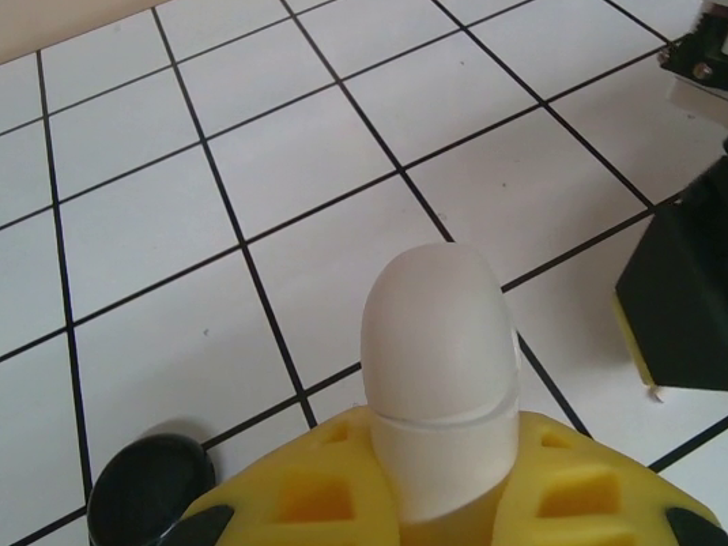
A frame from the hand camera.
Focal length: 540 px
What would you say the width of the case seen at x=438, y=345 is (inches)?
0.8 inches.

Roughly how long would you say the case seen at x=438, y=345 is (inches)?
1.4 inches.

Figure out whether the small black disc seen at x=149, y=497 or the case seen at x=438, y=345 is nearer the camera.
The case.

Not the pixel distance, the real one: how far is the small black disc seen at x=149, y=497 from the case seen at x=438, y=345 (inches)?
8.1 inches.

